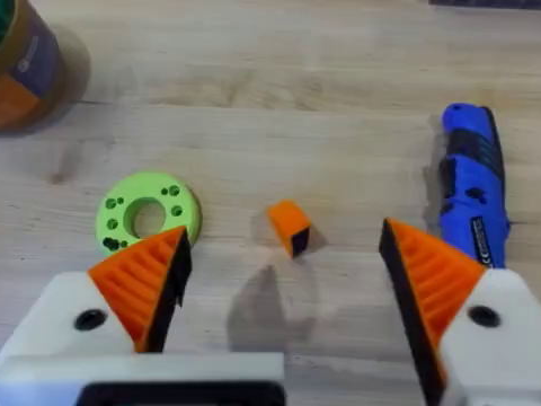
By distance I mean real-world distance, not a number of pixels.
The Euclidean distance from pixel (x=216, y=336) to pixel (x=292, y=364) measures 6.8 centimeters.
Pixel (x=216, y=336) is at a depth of 35.4 centimeters.
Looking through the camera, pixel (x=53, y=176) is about 40.5 centimeters away.
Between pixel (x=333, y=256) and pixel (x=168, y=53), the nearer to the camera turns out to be pixel (x=333, y=256).
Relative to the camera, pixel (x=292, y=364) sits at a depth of 34.3 centimeters.
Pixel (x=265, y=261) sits 36.8 centimeters from the camera.
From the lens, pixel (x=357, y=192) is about 37.9 centimeters away.
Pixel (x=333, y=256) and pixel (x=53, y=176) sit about 27.9 centimeters from each other.
